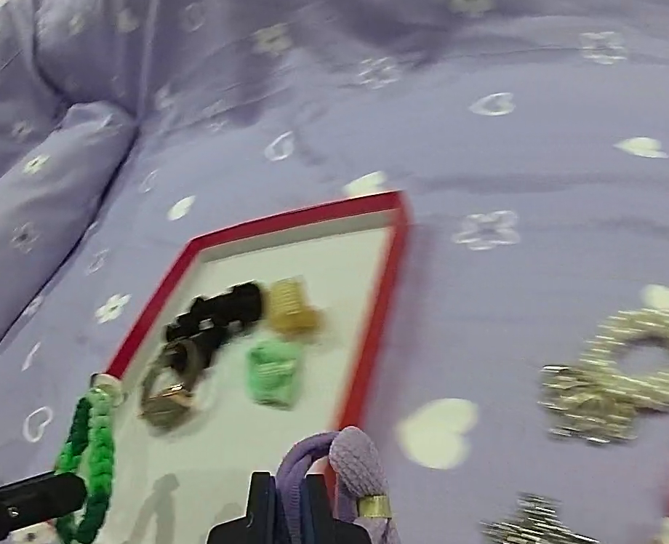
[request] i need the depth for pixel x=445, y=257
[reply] About 295 millimetres.
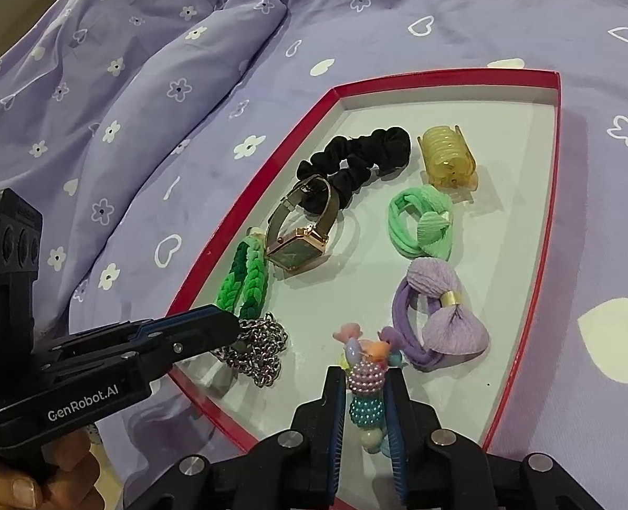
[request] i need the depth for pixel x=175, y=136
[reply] About 518 millimetres.
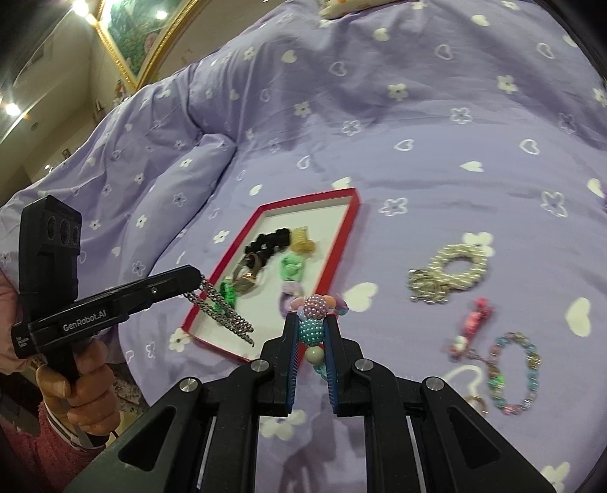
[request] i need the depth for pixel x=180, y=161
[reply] About 674 millimetres.
